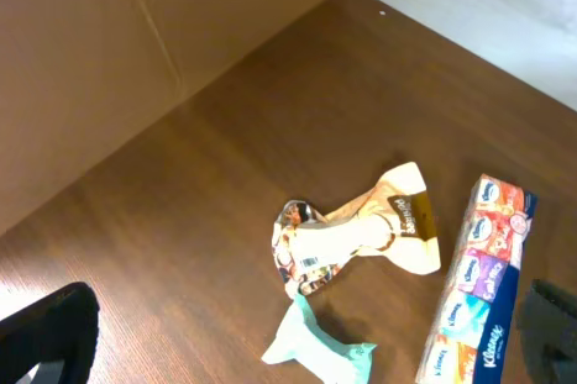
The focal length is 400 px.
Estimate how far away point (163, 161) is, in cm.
62.5
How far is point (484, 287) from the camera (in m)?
0.457
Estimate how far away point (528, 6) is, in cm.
59.3
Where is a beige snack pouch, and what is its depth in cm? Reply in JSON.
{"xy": [381, 225], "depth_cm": 51.8}
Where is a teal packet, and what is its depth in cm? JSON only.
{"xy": [337, 361], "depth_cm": 43.1}
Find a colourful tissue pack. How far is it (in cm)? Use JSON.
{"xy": [468, 333], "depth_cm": 43.3}
